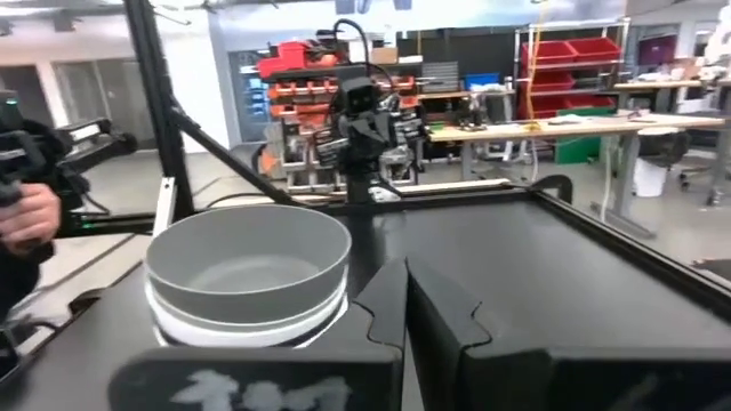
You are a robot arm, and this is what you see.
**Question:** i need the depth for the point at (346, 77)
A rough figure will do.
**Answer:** Approx. 2 feet.

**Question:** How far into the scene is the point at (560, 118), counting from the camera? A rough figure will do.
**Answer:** Approx. 9 feet.

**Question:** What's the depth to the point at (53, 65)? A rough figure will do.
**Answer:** Approx. 13 feet.

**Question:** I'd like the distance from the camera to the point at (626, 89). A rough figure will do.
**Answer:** Approx. 11 feet.

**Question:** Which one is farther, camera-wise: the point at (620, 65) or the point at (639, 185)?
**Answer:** The point at (620, 65).

